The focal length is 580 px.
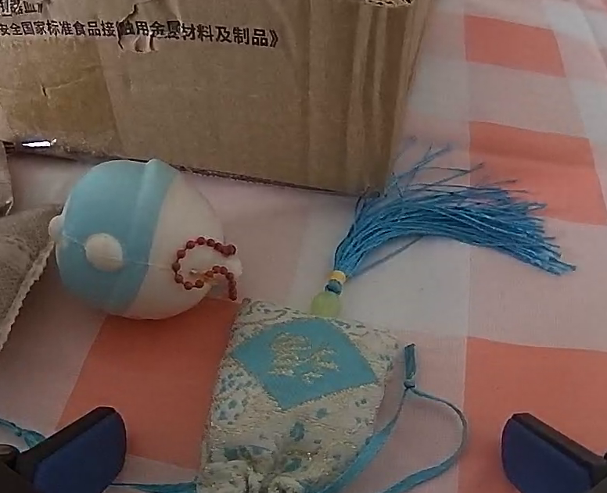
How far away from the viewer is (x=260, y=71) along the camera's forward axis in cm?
17.3

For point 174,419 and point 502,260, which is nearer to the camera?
point 174,419

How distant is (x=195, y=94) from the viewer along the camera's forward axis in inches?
7.30

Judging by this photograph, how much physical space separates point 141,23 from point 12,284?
0.089m

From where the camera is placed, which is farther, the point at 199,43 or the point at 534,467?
the point at 199,43

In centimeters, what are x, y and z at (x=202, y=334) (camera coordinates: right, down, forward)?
(-3.0, 2.6, 17.3)

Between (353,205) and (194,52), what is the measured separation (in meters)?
0.078

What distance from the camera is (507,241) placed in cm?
19.6

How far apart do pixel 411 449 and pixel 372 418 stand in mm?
21

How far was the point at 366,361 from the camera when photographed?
0.484 ft

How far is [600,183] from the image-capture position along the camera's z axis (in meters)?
0.218

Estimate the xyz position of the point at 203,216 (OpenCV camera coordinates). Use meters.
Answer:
(-0.028, -0.009, 0.161)

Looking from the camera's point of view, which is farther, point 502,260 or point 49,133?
point 49,133

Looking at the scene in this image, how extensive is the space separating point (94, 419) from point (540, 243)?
6.08 inches

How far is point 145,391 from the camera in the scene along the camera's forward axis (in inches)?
6.24

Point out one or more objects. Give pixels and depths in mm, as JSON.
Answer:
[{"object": "blue tassel", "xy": [445, 220], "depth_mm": 202}, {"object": "box", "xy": [148, 83], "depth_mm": 186}, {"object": "patterned sachet", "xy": [296, 412], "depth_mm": 133}, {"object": "blue-and-white soft ball", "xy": [140, 251], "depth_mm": 148}]

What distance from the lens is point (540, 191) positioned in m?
0.213

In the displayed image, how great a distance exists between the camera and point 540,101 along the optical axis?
0.844 ft
